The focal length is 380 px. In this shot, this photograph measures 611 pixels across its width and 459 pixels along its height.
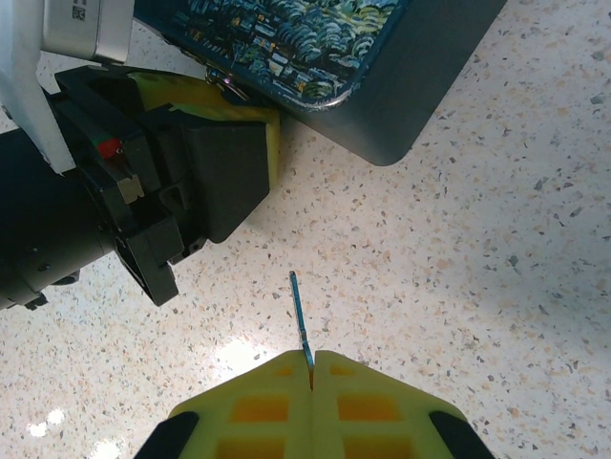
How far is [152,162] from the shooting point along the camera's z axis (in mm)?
128

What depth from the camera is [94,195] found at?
0.410 ft

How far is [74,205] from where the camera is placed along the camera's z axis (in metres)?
0.129

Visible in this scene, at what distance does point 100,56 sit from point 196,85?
7.8cm

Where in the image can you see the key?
(299,316)

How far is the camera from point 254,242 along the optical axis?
0.203 meters

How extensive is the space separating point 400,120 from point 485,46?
0.191 feet

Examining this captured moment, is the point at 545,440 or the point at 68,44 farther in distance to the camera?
the point at 545,440

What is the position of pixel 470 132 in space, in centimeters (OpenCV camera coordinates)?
(7.0, -4.3, 15.9)

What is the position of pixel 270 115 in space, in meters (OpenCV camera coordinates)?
(-0.017, -0.055, 0.174)

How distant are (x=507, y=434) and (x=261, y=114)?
16.7 centimetres

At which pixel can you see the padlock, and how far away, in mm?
(226, 86), 188 mm

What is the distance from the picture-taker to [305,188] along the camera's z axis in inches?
7.57

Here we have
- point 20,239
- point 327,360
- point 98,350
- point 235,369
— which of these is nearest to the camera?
point 327,360

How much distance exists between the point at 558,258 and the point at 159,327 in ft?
0.693

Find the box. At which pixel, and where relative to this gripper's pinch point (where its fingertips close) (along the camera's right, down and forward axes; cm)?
(382,86), offset (2.2, -8.0, 2.3)

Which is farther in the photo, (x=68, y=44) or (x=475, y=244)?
(x=475, y=244)

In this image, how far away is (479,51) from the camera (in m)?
0.161

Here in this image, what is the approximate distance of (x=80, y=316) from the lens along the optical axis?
0.865ft

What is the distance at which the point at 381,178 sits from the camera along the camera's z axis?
6.89 inches
